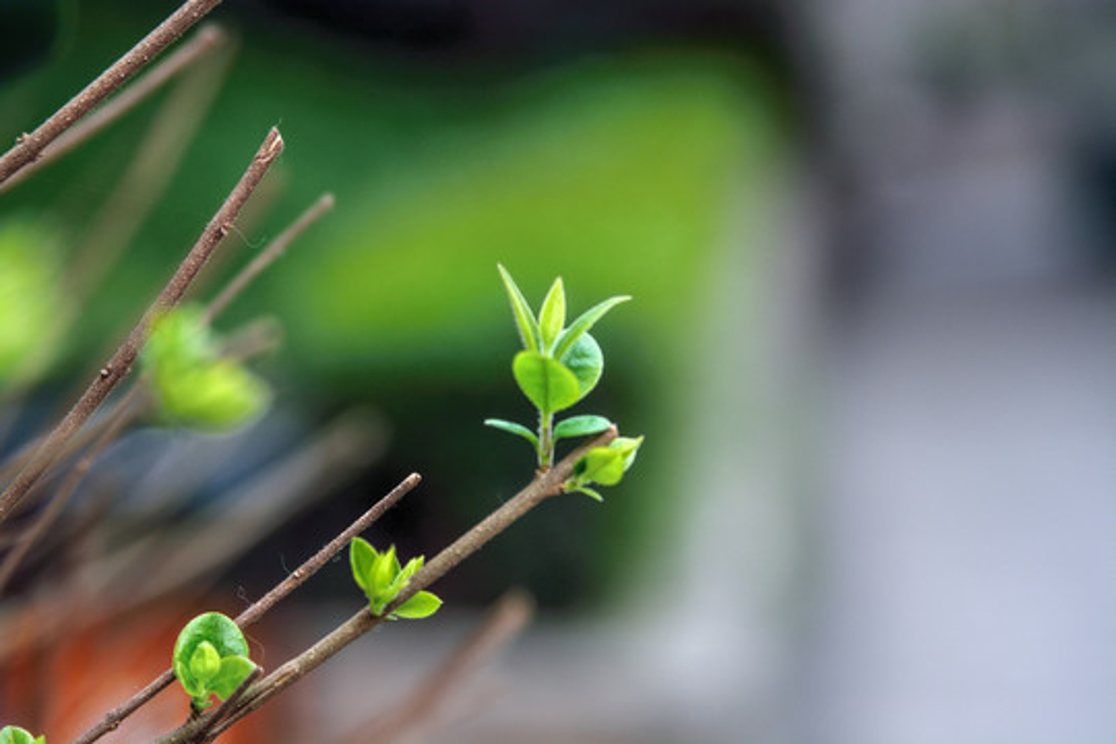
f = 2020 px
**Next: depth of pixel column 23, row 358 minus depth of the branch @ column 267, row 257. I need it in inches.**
3.5in

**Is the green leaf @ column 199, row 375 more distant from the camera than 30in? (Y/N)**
N

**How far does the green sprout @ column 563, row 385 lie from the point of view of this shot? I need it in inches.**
12.1in

